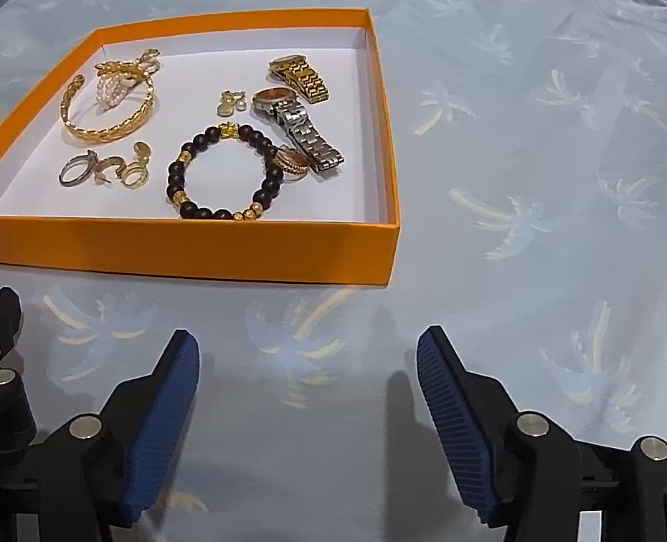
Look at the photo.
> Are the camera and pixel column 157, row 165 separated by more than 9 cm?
yes
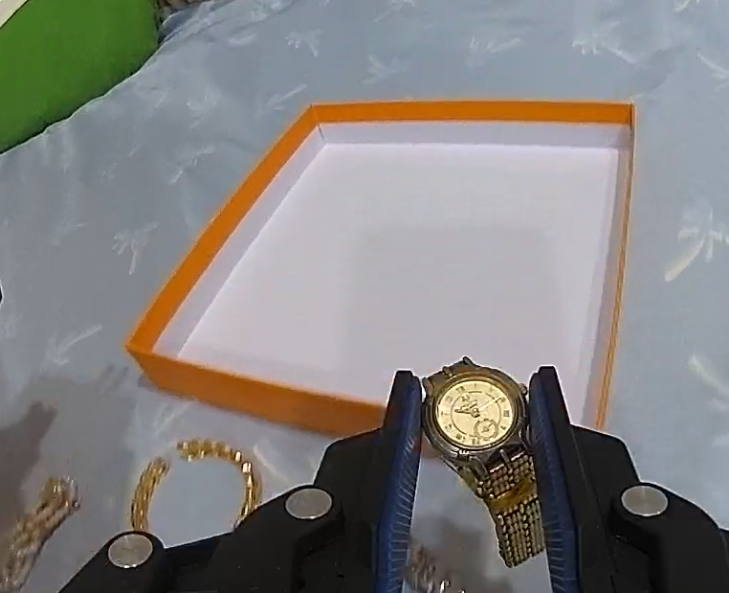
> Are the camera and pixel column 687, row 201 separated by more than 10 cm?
yes
